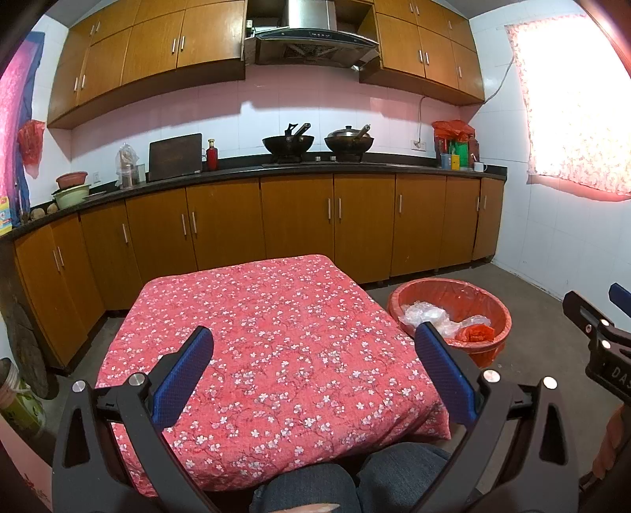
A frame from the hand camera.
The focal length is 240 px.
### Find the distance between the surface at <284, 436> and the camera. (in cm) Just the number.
22.4

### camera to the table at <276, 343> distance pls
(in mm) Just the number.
380

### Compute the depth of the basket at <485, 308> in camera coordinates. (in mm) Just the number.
478

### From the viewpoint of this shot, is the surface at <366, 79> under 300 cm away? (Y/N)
Y

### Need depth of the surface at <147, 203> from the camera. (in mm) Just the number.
1019

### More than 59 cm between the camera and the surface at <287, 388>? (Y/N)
N

